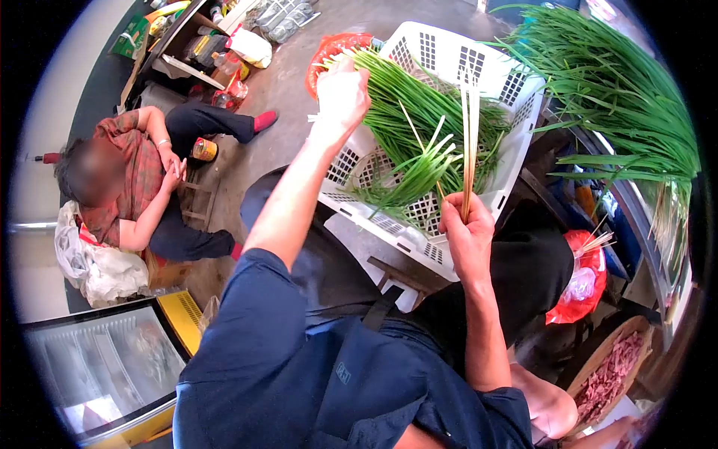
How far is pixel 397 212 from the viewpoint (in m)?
0.53

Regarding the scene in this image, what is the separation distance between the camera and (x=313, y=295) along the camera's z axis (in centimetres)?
39.2

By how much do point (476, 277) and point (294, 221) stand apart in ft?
0.82

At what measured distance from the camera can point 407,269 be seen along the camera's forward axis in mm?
766

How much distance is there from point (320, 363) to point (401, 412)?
0.333 feet

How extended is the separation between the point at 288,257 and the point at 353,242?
54.1 cm

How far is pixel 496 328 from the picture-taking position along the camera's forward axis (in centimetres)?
26.2

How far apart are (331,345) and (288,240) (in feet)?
0.49

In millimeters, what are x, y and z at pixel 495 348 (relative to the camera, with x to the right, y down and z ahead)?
(204, 176, 262)

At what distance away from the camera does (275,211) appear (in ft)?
0.95

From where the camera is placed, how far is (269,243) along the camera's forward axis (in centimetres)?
28.3

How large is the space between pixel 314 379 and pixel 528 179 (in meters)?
0.71

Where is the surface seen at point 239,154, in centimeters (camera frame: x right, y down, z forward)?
(-58.3, -37.3, 98.2)

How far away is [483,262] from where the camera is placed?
258 millimetres

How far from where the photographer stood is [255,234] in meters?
0.29

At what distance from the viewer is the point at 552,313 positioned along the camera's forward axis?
426mm

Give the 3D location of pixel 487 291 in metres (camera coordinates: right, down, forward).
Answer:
(0.170, 0.080, 0.260)
